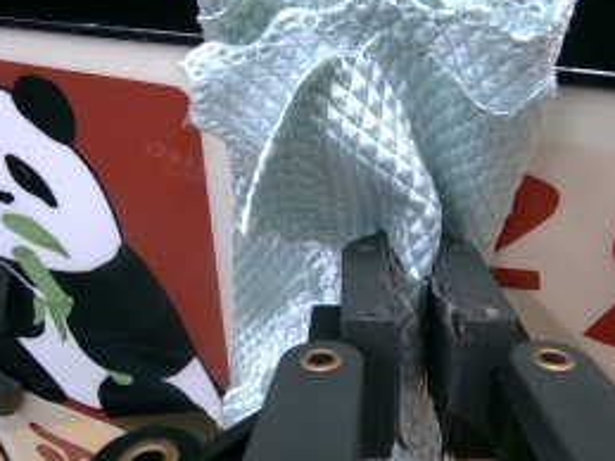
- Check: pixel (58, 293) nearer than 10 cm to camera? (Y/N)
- N
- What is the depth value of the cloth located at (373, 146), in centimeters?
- 8.4 cm
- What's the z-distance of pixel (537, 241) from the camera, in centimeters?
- 9.9 cm
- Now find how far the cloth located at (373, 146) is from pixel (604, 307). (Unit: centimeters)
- 6.0 cm
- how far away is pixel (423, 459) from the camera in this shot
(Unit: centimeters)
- 9.1 cm
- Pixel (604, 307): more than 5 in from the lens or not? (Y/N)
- N
